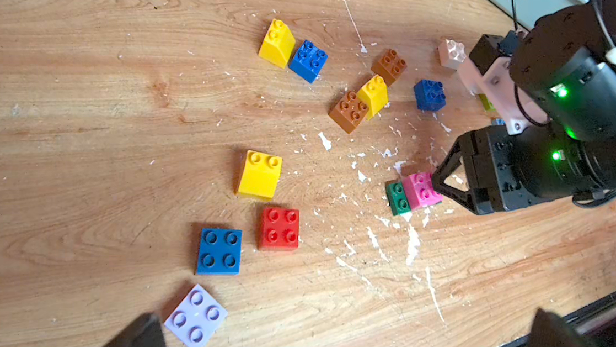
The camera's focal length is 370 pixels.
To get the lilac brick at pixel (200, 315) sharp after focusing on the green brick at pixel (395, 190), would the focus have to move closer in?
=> yes
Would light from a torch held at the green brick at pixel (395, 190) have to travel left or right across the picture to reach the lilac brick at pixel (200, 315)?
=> left
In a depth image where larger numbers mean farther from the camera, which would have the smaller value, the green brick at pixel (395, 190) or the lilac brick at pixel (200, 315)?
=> the lilac brick
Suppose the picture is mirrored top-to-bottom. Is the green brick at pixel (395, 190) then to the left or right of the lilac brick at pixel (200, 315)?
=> right
